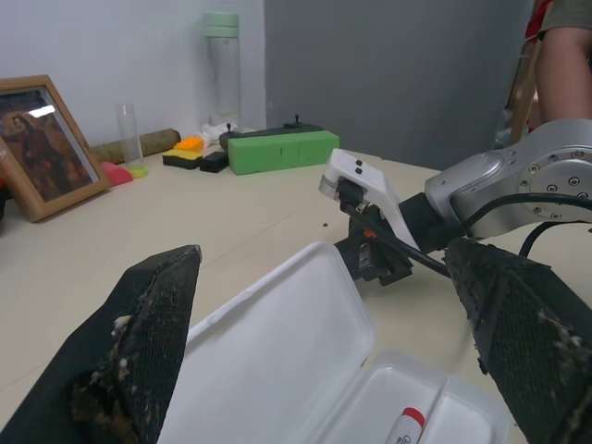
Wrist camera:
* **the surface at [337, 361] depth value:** 0.23 m.
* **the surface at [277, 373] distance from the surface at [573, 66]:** 0.75 m.
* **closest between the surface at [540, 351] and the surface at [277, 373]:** The surface at [540, 351].
